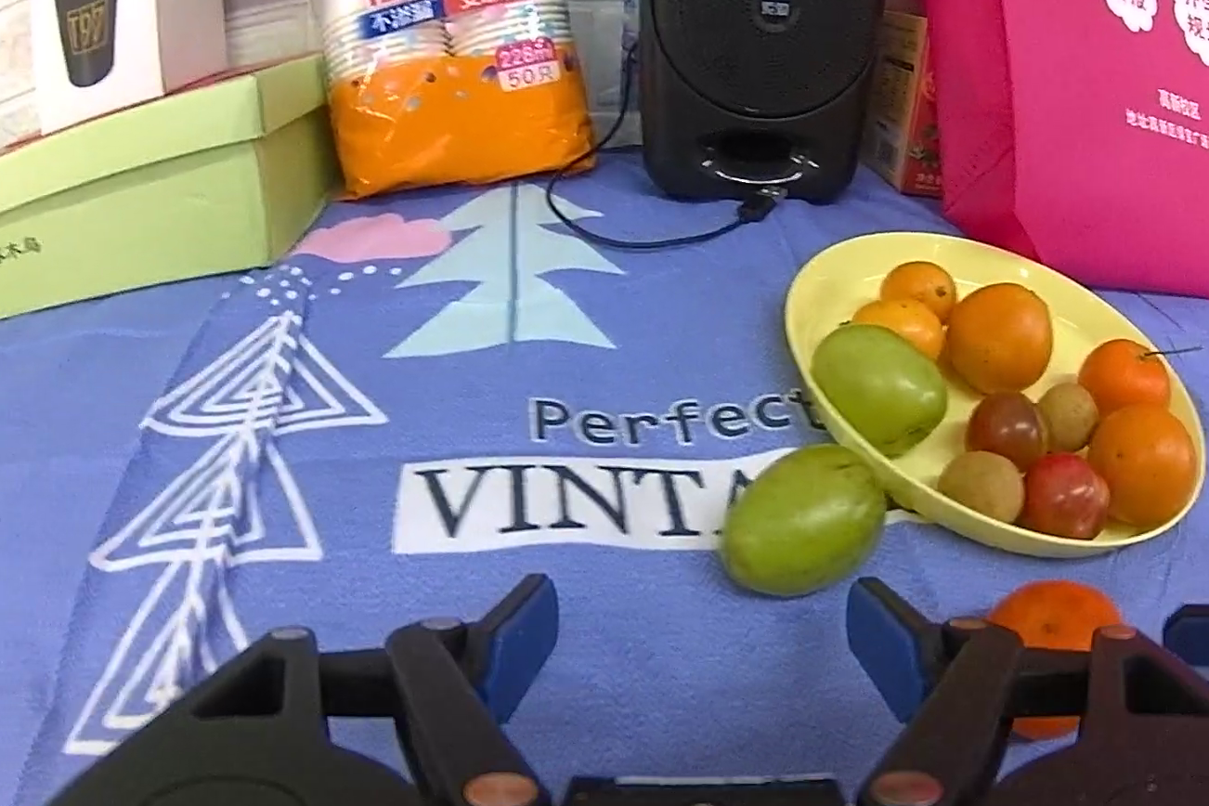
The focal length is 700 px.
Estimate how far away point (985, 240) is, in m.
0.338
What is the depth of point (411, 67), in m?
0.307
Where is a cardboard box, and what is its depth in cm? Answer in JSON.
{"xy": [213, 179], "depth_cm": 24.9}
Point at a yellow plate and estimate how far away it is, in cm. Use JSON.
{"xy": [838, 279], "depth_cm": 29.3}
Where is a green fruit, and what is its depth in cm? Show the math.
Pixel: (806, 523)
Edge pixels: (730, 575), (872, 476)
Size in pixels = √((872 − 730)² + (575 − 476)²) = 173 px
Physical size ≈ 4.6 cm
Depth = focal length × physical size ÷ size in pixels = 700 × 4.6 ÷ 173 = 18.6 cm
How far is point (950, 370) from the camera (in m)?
0.266
